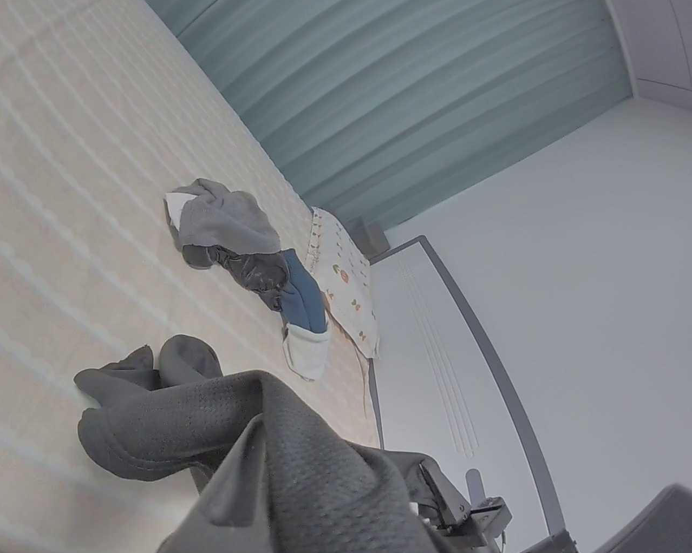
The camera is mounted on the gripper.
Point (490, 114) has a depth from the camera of 148.7 cm.
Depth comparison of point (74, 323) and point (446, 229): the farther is point (446, 229).
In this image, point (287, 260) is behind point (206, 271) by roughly 16.9 cm.
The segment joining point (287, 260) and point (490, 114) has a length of 160.5 cm.
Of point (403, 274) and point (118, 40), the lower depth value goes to point (118, 40).
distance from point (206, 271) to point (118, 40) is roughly 73.9 cm
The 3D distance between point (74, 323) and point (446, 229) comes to 161.8 cm.
